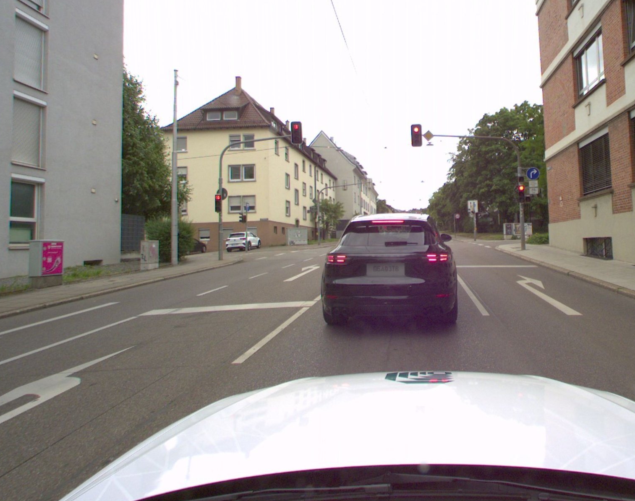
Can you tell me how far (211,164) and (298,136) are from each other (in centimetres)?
2272

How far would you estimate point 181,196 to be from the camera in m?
23.5

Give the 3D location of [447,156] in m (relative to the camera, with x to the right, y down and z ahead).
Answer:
(17.60, -12.62, 52.04)

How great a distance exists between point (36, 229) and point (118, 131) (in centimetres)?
564

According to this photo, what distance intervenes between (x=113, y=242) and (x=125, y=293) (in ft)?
28.8

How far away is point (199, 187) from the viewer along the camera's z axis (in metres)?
41.0

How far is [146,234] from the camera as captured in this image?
777 inches

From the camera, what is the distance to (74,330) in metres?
7.82

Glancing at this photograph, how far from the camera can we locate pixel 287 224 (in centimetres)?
4454

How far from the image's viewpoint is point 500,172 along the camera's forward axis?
38480 millimetres

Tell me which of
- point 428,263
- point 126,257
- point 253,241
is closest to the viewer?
point 428,263

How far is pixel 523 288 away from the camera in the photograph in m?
8.36

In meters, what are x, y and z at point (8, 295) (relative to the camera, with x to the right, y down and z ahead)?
(-7.36, 1.01, 12.33)

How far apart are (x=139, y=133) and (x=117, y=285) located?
11247 millimetres

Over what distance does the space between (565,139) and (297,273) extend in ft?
40.0

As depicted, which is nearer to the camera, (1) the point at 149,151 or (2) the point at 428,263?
(2) the point at 428,263

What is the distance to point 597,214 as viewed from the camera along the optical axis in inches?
491

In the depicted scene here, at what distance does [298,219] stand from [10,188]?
33496mm

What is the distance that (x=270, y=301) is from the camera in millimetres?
8675

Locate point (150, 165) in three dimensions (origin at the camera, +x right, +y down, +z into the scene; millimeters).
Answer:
(-7883, -4243, 22272)

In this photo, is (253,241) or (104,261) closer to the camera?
(104,261)

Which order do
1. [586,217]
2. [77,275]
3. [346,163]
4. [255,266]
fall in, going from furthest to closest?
[346,163], [255,266], [77,275], [586,217]

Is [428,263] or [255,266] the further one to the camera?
[255,266]
